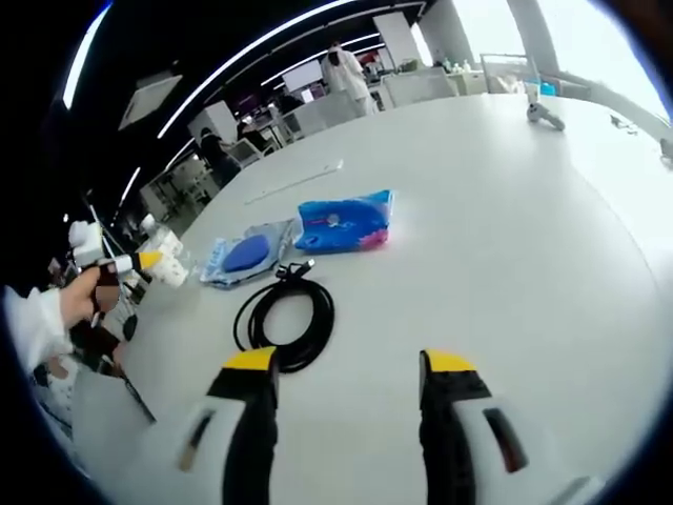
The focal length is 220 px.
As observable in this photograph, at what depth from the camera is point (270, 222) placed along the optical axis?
0.414 metres

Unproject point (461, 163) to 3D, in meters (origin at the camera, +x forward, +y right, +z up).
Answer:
(0.309, 0.192, 0.153)

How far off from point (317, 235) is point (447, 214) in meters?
0.171

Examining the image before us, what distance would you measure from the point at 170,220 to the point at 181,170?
1269 mm

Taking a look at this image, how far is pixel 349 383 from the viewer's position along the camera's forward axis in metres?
0.155

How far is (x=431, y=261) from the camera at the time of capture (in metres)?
0.207

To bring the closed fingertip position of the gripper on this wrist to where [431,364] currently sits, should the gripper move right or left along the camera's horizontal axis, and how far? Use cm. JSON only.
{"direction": "right", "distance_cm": 2.8}

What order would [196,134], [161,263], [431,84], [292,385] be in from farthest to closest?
[196,134], [431,84], [161,263], [292,385]

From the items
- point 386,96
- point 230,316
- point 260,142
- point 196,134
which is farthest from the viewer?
point 196,134

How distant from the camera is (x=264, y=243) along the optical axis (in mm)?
339

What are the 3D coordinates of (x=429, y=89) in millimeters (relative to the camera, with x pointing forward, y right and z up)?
(1053, 541, 1071)

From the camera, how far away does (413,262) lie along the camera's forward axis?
0.215 meters

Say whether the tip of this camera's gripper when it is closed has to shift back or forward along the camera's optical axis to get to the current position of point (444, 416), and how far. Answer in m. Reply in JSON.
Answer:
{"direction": "back", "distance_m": 0.073}

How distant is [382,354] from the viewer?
16.4cm

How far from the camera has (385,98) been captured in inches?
90.02

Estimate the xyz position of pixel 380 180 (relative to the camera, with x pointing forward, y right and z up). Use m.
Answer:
(0.359, 0.059, 0.128)

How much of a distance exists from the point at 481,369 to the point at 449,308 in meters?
0.060

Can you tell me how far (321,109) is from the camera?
1.346m

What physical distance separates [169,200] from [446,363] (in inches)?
243.88

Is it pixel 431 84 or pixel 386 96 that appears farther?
pixel 386 96

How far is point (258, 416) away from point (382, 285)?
0.551ft

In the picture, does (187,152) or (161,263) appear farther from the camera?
(187,152)

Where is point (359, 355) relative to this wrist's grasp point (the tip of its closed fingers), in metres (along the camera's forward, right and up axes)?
(0.043, 0.000, -0.027)

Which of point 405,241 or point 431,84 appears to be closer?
point 405,241

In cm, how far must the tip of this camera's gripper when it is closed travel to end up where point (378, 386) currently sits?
4.9

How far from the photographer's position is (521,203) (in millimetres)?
203

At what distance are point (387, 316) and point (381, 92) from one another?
9.938ft
